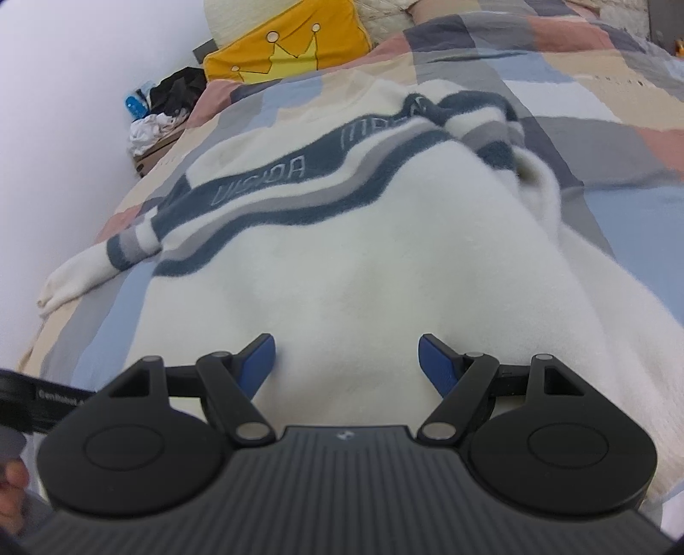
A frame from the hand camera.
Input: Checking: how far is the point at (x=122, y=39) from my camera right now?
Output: 36.7 inches
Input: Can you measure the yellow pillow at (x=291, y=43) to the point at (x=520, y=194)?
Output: 38.9 inches
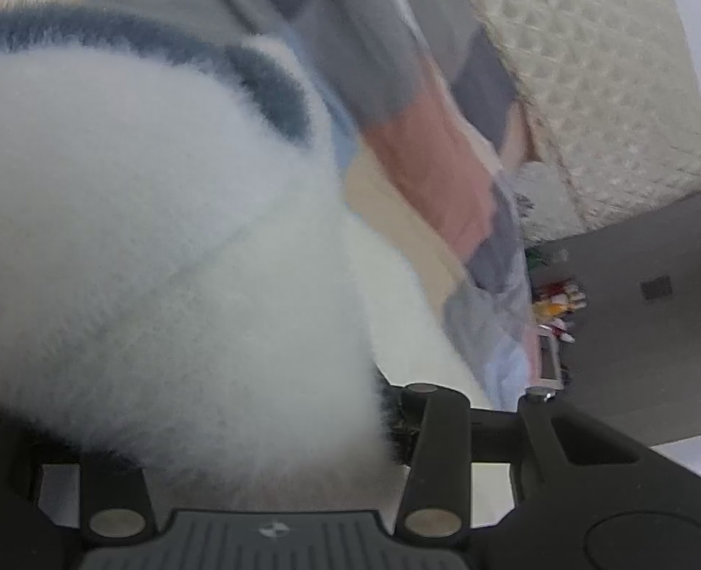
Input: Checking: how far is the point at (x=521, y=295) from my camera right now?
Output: 37.1 inches
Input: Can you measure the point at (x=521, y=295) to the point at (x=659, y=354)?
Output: 27.6 inches
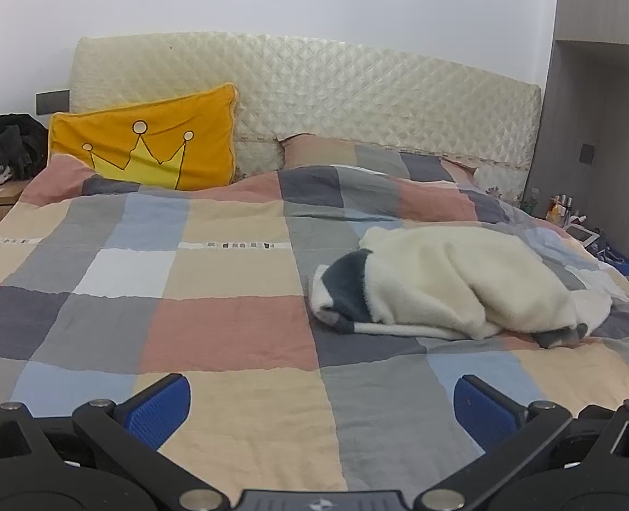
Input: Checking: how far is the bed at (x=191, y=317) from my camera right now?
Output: 24.0 inches
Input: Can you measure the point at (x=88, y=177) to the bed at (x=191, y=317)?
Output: 26.6 inches
